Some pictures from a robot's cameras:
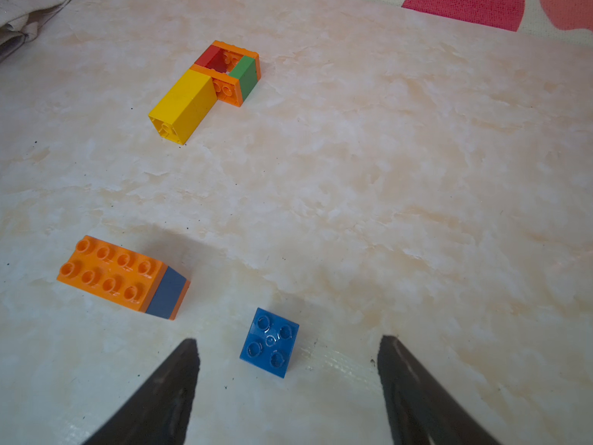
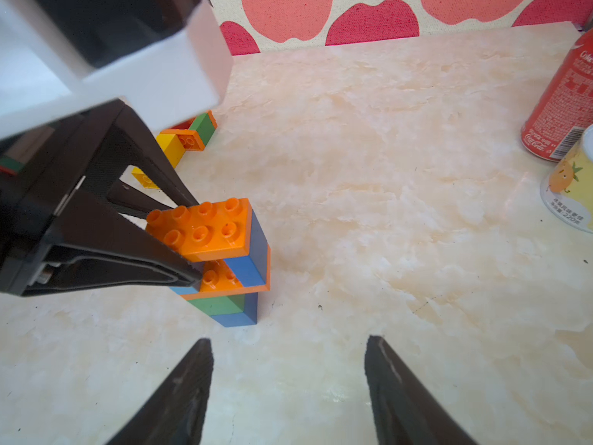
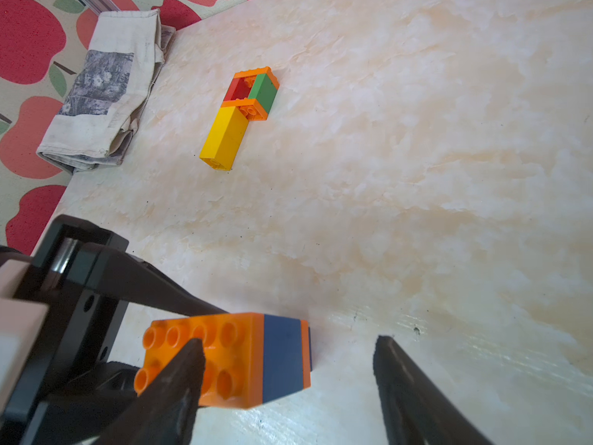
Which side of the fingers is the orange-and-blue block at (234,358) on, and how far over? left by 25 mm
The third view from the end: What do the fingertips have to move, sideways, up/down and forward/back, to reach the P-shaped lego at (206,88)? left by 97 mm, up by 68 mm and forward by 266 mm
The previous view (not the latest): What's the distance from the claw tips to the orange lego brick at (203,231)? roughly 76 mm
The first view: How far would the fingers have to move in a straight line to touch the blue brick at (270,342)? roughly 84 mm
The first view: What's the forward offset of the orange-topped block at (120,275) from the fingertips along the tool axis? roughly 74 mm
